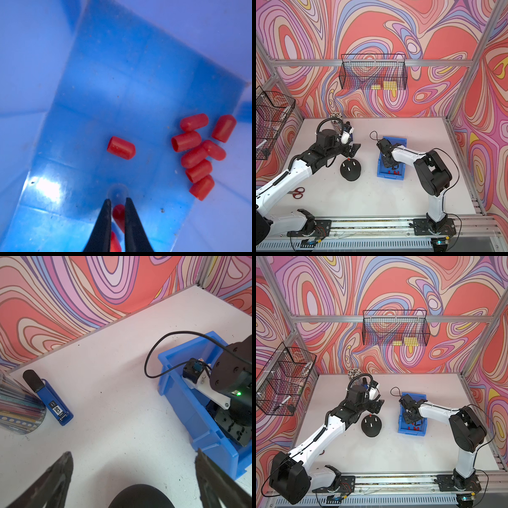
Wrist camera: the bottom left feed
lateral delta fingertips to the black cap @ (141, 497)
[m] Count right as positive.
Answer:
0.013
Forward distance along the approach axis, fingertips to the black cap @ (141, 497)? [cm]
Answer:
4.2
